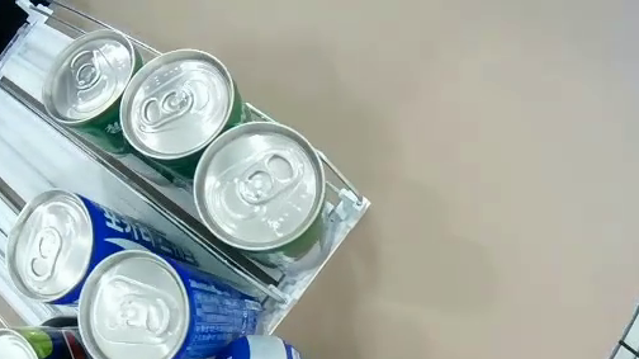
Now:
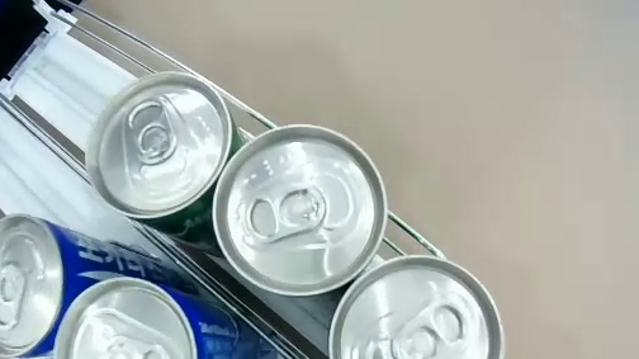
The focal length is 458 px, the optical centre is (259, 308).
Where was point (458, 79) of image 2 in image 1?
[365, 33]
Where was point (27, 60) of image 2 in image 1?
[12, 47]
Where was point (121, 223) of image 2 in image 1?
[87, 170]
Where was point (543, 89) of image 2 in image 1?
[446, 35]
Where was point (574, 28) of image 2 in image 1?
out of view
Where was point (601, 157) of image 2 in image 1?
[504, 89]
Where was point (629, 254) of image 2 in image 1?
[537, 172]
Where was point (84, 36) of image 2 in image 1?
[59, 24]
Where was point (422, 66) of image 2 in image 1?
[334, 26]
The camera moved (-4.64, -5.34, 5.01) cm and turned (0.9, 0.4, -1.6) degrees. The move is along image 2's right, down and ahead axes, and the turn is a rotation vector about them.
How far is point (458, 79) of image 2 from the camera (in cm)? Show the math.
Match in image 1: (365, 33)
Lens distortion: too large to triangulate
Depth by eye ≈ 25.9 cm
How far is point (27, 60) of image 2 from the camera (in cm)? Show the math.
Match in image 1: (12, 47)
Lens distortion: too large to triangulate
Depth by eye ≈ 30.7 cm
